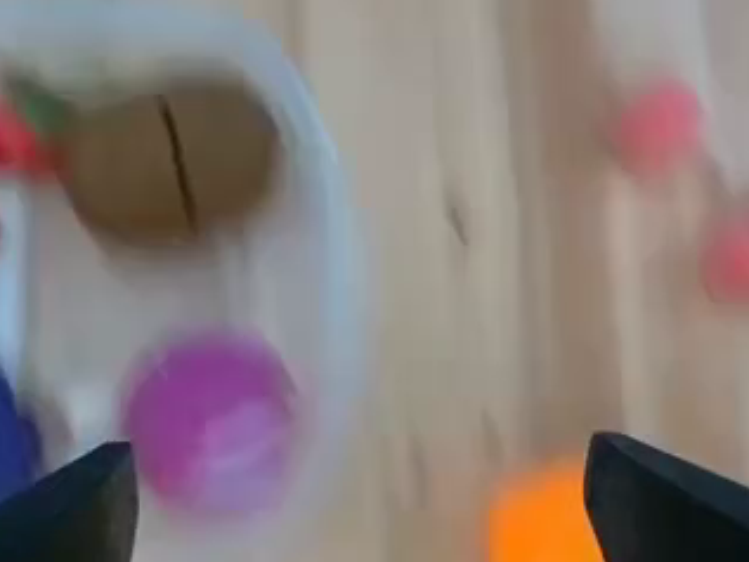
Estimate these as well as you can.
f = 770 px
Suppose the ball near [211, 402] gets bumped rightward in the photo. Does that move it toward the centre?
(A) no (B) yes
B
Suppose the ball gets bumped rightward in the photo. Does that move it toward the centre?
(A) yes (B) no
A
